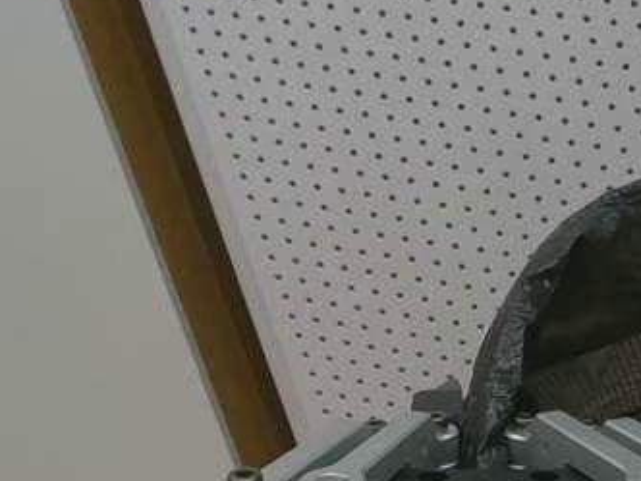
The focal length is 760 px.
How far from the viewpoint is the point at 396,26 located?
0.531 m

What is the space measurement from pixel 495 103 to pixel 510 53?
36mm

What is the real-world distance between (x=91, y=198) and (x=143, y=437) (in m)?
0.208

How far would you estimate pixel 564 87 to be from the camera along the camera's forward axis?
512 mm

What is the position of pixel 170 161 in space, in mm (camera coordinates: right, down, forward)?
(-129, -69, 691)

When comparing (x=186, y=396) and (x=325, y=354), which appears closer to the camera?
(x=325, y=354)

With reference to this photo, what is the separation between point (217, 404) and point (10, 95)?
0.989 feet

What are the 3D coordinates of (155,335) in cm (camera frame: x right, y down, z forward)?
(-13.5, 7.9, 65.7)

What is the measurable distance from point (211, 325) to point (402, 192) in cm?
23.2

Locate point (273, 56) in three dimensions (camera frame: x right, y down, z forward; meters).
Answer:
(-0.033, -0.132, 0.555)

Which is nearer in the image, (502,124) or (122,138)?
(502,124)

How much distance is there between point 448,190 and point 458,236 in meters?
0.035

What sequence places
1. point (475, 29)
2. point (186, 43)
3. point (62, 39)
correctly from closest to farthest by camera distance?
point (475, 29) → point (186, 43) → point (62, 39)

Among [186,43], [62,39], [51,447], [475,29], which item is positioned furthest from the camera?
[51,447]

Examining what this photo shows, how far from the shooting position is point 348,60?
21.39 inches

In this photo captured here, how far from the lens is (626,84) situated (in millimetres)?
502

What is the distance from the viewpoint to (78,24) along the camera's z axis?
627 mm

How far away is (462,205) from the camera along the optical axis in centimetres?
54.3

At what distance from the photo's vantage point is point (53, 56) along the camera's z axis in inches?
24.90

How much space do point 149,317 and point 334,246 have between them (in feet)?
0.600

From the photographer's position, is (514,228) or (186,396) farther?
(186,396)

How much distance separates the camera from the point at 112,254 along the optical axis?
65.2 centimetres

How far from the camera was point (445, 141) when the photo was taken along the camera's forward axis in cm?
53.8
